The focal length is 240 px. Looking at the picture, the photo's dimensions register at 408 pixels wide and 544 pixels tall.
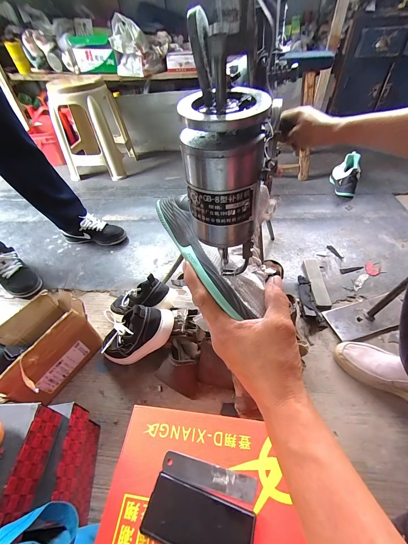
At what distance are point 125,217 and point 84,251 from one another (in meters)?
0.27

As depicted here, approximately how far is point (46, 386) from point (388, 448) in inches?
30.44

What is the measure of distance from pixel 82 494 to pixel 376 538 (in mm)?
525

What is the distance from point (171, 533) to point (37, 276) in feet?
2.65

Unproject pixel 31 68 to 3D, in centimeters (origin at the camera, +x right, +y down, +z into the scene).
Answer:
(-78.6, -92.8, 109.1)

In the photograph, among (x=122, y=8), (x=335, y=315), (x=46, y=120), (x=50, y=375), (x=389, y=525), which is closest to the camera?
(x=389, y=525)

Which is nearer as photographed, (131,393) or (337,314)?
(131,393)

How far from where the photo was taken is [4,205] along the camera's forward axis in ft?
3.71

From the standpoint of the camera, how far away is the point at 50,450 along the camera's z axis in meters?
0.40

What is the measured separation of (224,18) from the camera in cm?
98.9

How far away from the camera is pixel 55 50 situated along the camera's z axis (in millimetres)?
1069

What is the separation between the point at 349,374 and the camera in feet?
2.04

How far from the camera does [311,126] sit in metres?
0.46

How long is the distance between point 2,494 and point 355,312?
0.85m

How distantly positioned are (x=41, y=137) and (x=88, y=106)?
0.41 m

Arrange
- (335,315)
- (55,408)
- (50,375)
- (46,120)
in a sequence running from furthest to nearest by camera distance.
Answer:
(46,120), (335,315), (50,375), (55,408)

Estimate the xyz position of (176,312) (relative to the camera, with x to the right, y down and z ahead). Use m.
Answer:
(-0.073, 0.108, 0.639)

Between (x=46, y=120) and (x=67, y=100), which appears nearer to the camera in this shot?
(x=67, y=100)

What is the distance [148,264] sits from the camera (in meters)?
0.93

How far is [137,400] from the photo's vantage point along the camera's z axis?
1.982ft

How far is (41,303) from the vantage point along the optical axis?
1.954ft

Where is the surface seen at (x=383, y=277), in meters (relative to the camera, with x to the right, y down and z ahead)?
(0.603, 0.019, 0.803)

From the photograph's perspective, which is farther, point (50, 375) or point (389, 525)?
point (50, 375)
